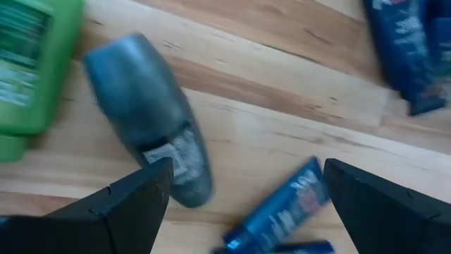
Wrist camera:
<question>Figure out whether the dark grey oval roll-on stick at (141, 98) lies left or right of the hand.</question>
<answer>left</answer>
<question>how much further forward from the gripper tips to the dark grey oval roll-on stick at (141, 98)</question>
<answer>0.020 meters</answer>
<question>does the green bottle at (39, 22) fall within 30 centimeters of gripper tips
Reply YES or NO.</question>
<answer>YES</answer>
